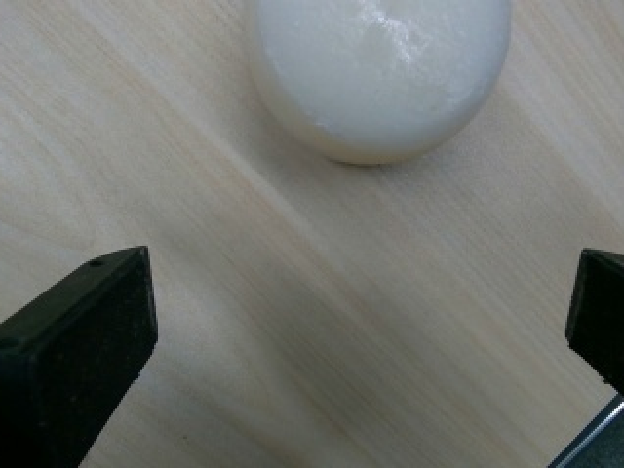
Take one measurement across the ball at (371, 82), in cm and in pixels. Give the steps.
True span ≈ 5.7 cm
Edges: (254, 82), (494, 82)
Apparent span = 494 − 254 = 240 px
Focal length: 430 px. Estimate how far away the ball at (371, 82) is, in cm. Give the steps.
Distance = focal length × true span ÷ apparent span = 430 × 5.7 ÷ 240 = 10.2 cm
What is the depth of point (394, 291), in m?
0.142
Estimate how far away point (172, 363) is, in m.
0.136
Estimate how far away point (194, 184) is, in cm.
13.1
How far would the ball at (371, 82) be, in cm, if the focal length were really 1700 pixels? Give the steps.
Distance = focal length × true span ÷ apparent span = 1700 × 5.7 ÷ 240 = 40.4 cm
